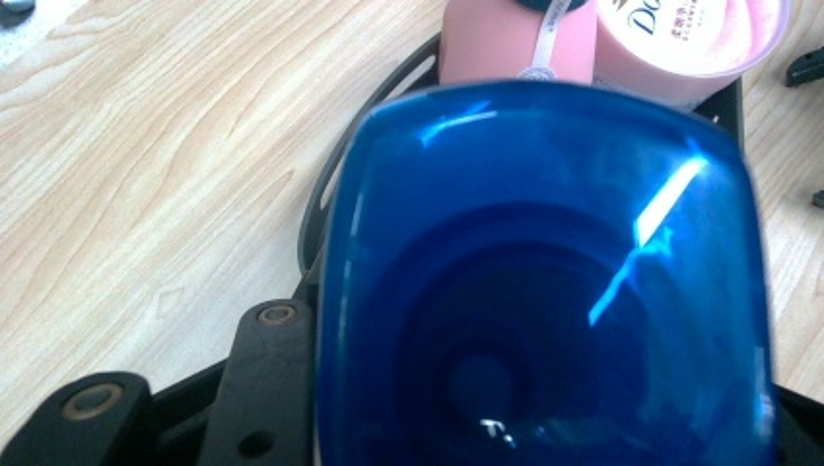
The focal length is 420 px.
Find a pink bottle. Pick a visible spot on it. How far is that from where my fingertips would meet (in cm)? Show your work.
Where the fingertips would meet: at (448, 261), depth ≈ 11.4 cm
Pink bottle: at (492, 28), depth ≈ 16.5 cm
Ahead = object depth - fingertip depth = 16.5 - 11.4 = 5.1 cm
Right of the fingertips ≈ 2.2 cm
Down from the fingertips ≈ -8.8 cm
Distance = sqrt(ahead^2 + right^2 + down^2) = sqrt(5.1^2 + 2.2^2 + (-8.8)^2) = 10.4 cm
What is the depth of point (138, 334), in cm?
23.4
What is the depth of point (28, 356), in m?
0.23
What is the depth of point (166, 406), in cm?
6.5
